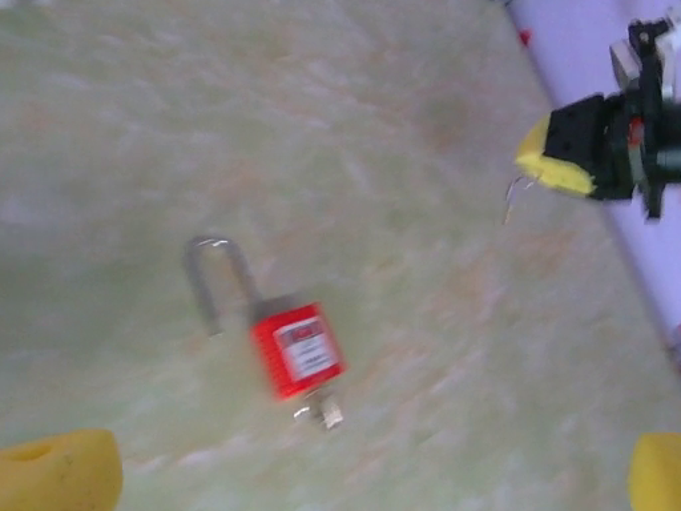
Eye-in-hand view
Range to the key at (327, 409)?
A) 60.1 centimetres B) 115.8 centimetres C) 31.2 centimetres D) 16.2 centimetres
C
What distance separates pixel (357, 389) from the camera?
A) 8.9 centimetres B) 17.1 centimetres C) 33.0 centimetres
C
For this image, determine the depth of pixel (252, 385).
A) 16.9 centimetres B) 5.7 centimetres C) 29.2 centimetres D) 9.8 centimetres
C
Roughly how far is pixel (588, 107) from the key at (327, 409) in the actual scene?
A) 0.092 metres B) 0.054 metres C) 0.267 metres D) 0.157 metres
C
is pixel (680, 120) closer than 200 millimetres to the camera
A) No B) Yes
A
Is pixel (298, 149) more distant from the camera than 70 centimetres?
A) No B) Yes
A
